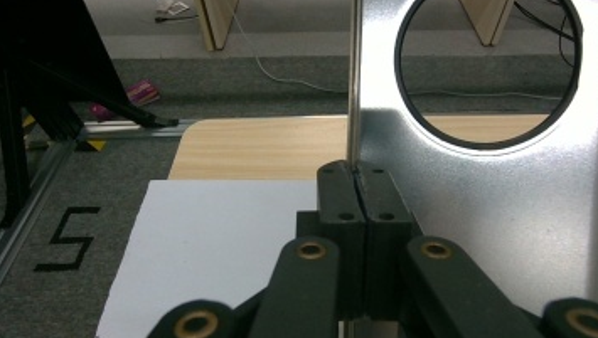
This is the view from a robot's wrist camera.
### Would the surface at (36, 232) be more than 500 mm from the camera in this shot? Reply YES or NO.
YES

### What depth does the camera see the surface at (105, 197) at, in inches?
44.8

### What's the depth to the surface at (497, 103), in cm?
130.8

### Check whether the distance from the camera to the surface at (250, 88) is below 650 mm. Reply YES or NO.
NO

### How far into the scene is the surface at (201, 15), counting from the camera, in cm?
147.6

